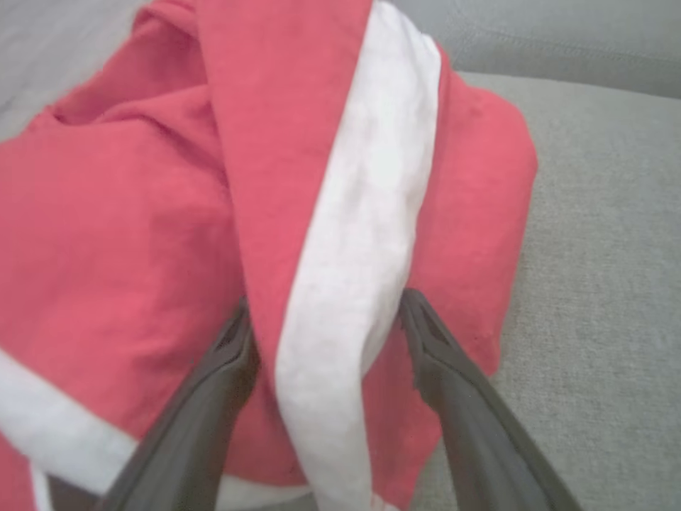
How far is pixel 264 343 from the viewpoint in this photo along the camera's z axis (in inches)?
2.78

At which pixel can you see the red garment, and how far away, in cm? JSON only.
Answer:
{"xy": [89, 234], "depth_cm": 7.8}

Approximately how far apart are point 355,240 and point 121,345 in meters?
0.06

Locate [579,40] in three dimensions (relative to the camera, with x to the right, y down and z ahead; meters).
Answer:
(0.266, -0.240, 0.390)

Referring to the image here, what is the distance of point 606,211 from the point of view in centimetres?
18.3

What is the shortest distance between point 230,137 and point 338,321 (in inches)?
1.96

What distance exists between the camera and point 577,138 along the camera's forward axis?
22.2 cm

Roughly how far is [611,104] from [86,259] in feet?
1.08

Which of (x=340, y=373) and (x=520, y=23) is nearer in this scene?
(x=340, y=373)

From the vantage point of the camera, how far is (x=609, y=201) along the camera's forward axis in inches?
7.38

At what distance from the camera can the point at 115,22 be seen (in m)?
1.06

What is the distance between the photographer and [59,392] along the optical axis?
0.07 metres

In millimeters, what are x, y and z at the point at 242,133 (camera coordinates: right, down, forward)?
(-23, -29, 82)

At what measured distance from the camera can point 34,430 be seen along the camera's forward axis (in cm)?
6.4

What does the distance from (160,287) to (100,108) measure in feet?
0.23

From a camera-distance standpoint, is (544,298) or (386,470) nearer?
(386,470)

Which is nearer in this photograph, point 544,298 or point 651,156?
point 544,298

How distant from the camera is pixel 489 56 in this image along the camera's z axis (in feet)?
1.32
